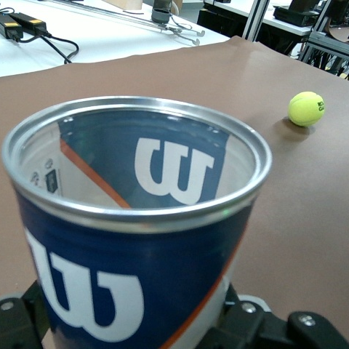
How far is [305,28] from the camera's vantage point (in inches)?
60.43

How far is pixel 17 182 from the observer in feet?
0.252

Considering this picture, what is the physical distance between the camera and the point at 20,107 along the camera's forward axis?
0.455 m

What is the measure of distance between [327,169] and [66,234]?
0.503 metres

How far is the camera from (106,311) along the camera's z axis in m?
0.081

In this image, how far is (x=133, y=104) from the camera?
13.4cm

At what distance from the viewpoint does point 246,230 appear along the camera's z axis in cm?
34.7

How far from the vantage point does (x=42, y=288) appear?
0.092 m

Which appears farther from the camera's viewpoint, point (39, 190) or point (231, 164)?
point (231, 164)

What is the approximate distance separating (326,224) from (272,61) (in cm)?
68.4

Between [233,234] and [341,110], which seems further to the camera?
[341,110]

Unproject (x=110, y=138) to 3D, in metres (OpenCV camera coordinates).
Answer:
(-0.030, -0.017, 0.133)

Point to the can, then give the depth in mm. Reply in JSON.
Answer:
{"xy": [138, 218], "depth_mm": 70}

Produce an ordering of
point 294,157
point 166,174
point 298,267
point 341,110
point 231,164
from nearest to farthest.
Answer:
point 231,164 → point 166,174 → point 298,267 → point 294,157 → point 341,110

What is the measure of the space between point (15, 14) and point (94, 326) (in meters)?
0.937

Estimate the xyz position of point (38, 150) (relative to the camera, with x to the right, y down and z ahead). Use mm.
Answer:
(-53, -9, 106)

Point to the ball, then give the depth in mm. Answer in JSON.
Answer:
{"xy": [305, 109], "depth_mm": 568}

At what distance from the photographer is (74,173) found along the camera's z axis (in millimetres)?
126

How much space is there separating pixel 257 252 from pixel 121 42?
735mm
